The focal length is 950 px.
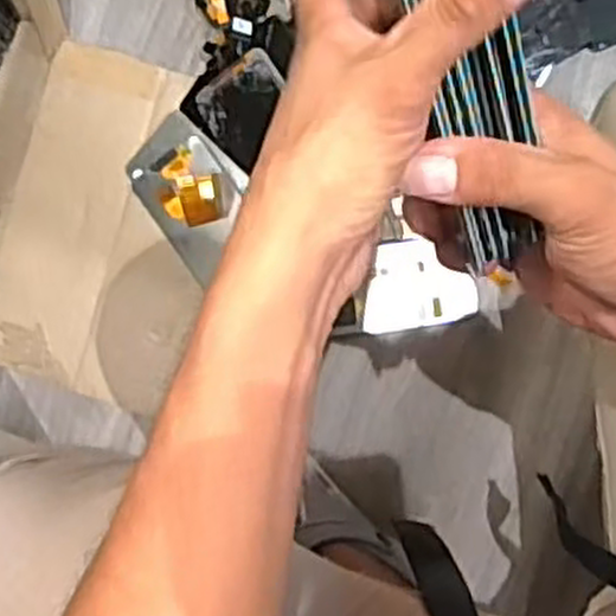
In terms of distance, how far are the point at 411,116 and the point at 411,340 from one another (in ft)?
1.63

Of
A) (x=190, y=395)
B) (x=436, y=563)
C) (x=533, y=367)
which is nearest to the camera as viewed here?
(x=190, y=395)

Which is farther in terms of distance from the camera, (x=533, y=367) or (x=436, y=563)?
(x=533, y=367)

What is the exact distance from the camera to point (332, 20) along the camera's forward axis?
345mm

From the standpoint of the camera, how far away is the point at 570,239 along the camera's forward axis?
335mm

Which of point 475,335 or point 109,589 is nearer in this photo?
point 109,589

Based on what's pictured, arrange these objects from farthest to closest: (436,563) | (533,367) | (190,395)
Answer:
(533,367) → (436,563) → (190,395)

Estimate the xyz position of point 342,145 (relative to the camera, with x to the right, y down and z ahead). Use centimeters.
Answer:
(1.2, -5.4, 31.3)

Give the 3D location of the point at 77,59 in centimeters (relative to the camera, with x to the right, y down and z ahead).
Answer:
(-19.6, -21.2, 81.8)

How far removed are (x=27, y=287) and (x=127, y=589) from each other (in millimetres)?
561

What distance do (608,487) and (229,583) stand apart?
27.1cm

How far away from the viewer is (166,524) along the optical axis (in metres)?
0.32

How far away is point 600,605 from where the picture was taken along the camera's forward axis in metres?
0.51

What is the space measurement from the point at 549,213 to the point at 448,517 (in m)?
0.52

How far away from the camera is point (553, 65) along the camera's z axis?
0.77m

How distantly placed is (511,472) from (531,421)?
47 millimetres

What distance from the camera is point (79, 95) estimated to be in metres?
0.82

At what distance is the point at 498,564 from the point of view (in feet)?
2.61

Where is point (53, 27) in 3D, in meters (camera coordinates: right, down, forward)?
(-0.211, -0.233, 0.797)

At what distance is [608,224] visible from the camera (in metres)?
0.33

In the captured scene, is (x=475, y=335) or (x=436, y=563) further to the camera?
(x=475, y=335)

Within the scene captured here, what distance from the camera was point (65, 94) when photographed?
82.3cm

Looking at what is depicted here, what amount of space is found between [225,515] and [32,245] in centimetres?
56.8
